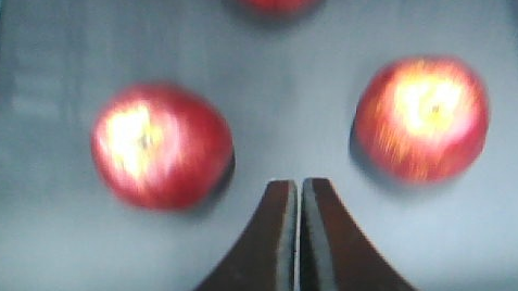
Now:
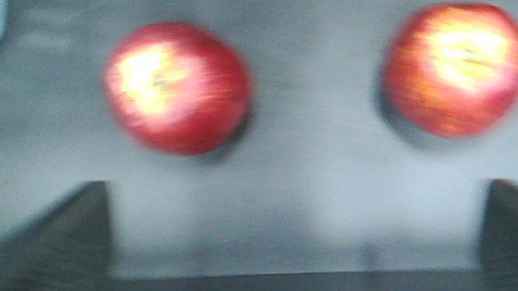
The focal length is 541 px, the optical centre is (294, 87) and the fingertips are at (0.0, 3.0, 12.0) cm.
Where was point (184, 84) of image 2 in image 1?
[167, 143]
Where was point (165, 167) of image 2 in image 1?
[149, 225]
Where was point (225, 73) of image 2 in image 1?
[205, 130]
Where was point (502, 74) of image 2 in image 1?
[463, 122]
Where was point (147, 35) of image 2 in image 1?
[130, 97]
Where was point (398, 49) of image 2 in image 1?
[370, 102]
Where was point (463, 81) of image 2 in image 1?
[428, 130]
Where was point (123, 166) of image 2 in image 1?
[108, 226]
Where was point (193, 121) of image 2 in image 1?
[175, 177]
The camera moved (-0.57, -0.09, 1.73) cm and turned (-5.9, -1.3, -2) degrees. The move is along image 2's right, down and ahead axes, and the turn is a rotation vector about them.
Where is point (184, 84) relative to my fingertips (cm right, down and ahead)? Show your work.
Match in image 1: (167, 143)
Lens distortion: small
Without the rotation = (167, 143) rotated by (5.9, 1.3, 2) degrees = (180, 83)
Parallax in x = 180 − 184 = -4 px, too small to triangulate
Depth ≈ 25.8 cm
Right of the camera = (x − centre x) × depth ÷ focal length = (184 − 294) × 25.8 ÷ 541 = -5.2 cm
Down from the camera = (y − centre y) × depth ÷ focal length = (84 − 87) × 25.8 ÷ 541 = -0.1 cm
Offset = (right, down, depth) − fingertips = (-5.2, -0.1, 25.8) − (0.0, 3.0, 12.0) = (-5.2, -3.1, 13.8) cm
Would closing now pinch that exact spot? no
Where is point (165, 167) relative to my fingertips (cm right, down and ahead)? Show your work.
Match in image 1: (149, 225)
Lens distortion: small
Without the rotation = (149, 225) rotated by (5.9, 1.3, 2) degrees = (161, 162)
Parallax in y = 162 − 167 = -5 px, too small to triangulate
Depth ≈ 33.1 cm
Right of the camera = (x − centre x) × depth ÷ focal length = (165 − 294) × 33.1 ÷ 541 = -7.9 cm
Down from the camera = (y − centre y) × depth ÷ focal length = (167 − 87) × 33.1 ÷ 541 = 4.9 cm
Offset = (right, down, depth) − fingertips = (-7.9, 4.9, 33.1) − (0.0, 3.0, 12.0) = (-7.9, 1.9, 21.1) cm
Would closing now pinch that exact spot? no
